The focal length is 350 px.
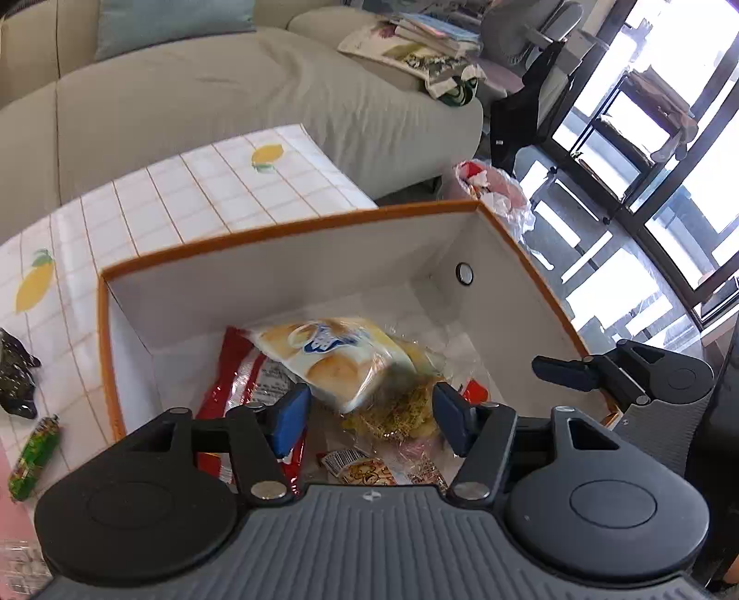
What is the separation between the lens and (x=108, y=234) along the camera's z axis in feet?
0.931

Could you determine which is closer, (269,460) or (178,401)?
(269,460)

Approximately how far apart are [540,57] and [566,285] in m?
1.177

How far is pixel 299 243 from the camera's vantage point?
0.219m

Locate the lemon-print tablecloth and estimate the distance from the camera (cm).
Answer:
(208,185), 35.6 cm

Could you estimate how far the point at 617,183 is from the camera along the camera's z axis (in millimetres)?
1520

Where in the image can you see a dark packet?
(16, 374)

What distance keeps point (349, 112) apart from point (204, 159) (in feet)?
1.055

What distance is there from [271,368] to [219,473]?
8.3cm

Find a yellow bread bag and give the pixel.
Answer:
[324, 360]

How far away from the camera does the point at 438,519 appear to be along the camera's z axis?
2.05 inches

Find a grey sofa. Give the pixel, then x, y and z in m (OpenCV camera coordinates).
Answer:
(231,93), at (-0.239, -0.367, 0.466)

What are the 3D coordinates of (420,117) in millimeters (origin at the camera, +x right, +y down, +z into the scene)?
(111, -438, 695)

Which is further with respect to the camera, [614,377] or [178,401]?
[178,401]

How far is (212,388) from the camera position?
0.728 feet

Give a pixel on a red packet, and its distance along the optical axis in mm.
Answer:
(231, 383), 220 mm

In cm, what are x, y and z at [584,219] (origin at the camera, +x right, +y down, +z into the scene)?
(122.7, -51.8, 167.1)

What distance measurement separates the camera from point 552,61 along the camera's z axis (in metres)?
0.767

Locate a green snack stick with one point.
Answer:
(35,457)

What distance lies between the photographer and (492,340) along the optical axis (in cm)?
31.1

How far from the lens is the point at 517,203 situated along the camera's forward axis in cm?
84.3

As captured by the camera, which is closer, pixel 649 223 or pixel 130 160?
pixel 130 160

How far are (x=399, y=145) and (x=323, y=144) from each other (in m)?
0.206
